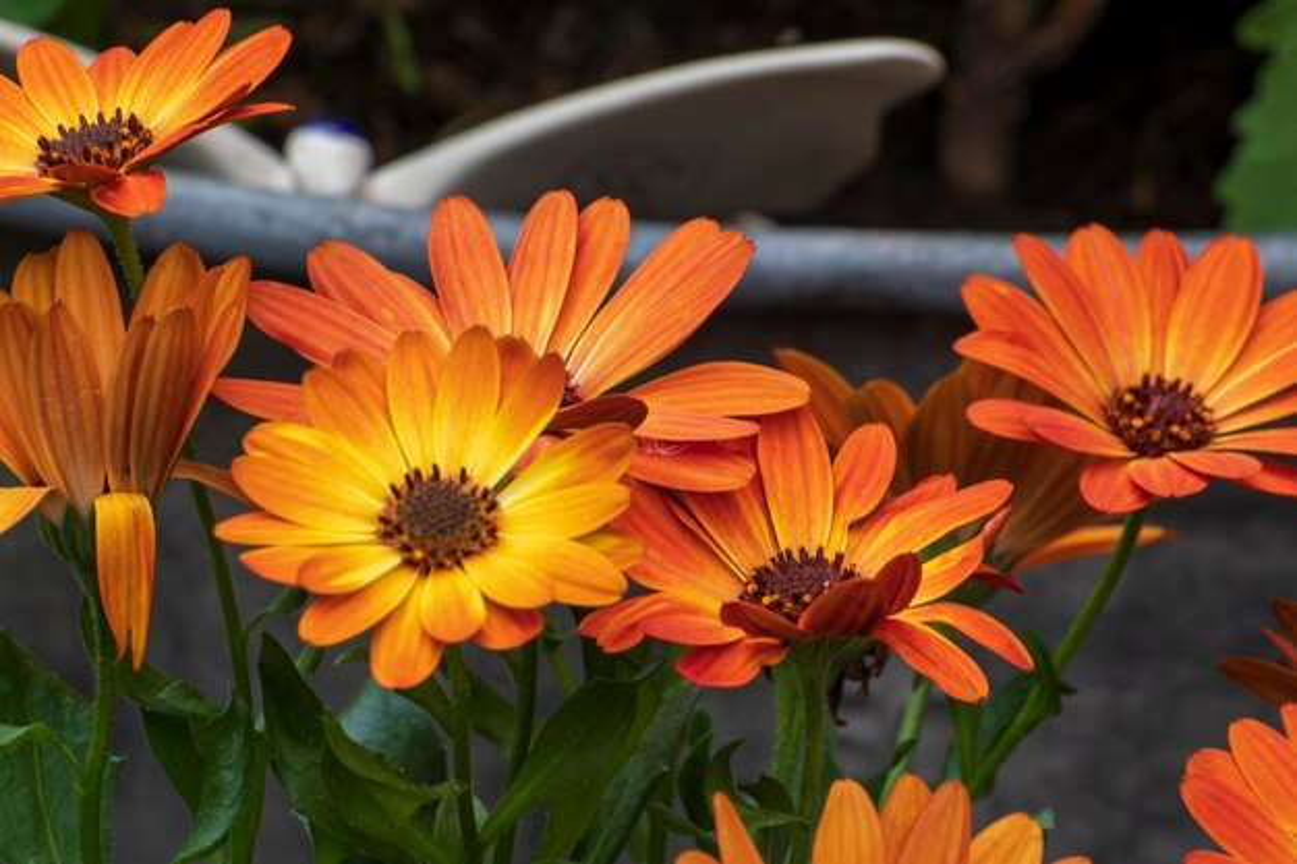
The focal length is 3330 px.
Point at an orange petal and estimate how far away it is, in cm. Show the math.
Pixel: (125, 568)
Edge pixels: (121, 494), (135, 668)
Size in the image = √((135 - 121)² + (668 - 494)²) = 175 px
Physical size ≈ 2.1 cm
Depth = focal length · physical size / size in the image = 3330 · 2.1 / 175 = 40.0 cm
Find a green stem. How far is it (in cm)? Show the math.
Pixel: (1059, 657)
Edge pixels: (974, 796), (1144, 510)
Size in the image = √((1144 - 974)² + (796 - 510)²) = 333 px
Physical size ≈ 4.8 cm
Depth = focal length · physical size / size in the image = 3330 · 4.8 / 333 = 48.0 cm
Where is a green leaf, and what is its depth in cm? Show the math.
Pixel: (570, 749)
Edge pixels: (483, 844), (639, 680)
Size in the image = √((639 - 483)² + (844 - 680)²) = 226 px
Physical size ≈ 2.9 cm
Depth = focal length · physical size / size in the image = 3330 · 2.9 / 226 = 42.7 cm
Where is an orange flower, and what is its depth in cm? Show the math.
Pixel: (554, 322)
Edge pixels: (255, 284), (802, 384)
Size in the image = √((802 - 255)² + (384 - 284)²) = 556 px
Physical size ≈ 7.4 cm
Depth = focal length · physical size / size in the image = 3330 · 7.4 / 556 = 44.3 cm
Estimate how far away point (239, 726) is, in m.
0.441
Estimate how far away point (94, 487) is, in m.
0.416
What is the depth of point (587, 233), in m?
0.455
